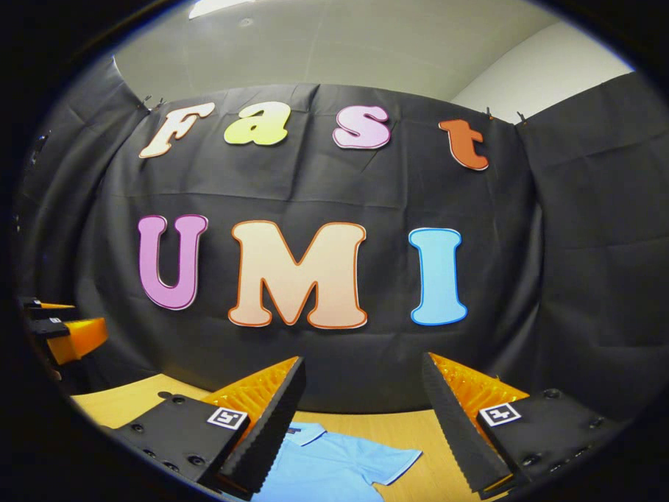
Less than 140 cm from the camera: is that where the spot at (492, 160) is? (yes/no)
Yes

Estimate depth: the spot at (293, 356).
53.5 cm

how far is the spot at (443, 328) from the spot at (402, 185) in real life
48.8 cm

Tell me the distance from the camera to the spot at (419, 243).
60.8 cm

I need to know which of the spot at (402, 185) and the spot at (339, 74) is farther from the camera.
The spot at (339, 74)

